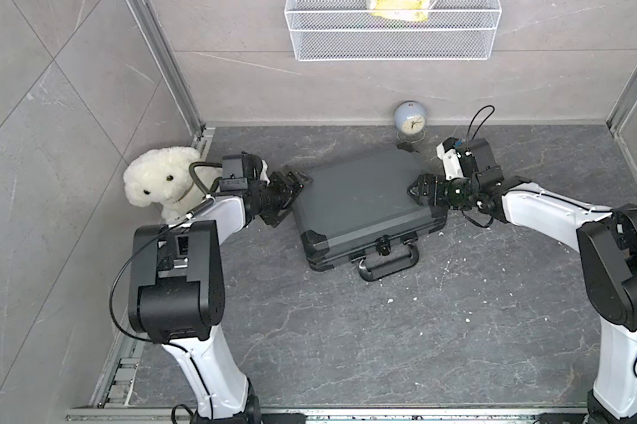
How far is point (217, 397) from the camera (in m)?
0.605
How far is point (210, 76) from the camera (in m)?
1.143
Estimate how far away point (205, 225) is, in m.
0.536
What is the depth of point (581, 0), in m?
0.994
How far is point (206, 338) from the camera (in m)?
0.525
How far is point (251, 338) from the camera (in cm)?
86.6
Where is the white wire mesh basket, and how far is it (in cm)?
(320, 23), 90.6 cm
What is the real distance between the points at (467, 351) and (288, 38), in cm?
72.4
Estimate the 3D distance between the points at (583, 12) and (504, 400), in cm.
84.3
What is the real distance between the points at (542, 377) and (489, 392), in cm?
10.5
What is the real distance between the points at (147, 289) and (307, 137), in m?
0.734
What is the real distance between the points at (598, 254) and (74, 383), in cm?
90.9
